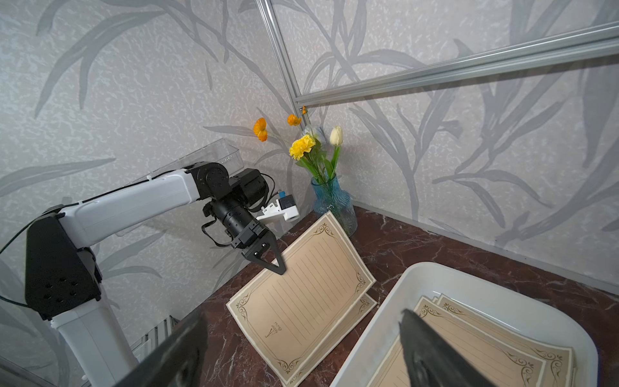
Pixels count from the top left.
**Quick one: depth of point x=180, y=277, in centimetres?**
roughly 71.9 cm

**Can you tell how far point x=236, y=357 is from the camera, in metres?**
roughly 0.525 m

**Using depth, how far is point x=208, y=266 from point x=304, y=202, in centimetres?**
roughly 43.5 cm

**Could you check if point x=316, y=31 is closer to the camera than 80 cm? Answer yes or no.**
yes

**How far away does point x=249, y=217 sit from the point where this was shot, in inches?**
roughly 17.2 in

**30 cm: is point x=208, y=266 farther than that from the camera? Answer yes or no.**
yes

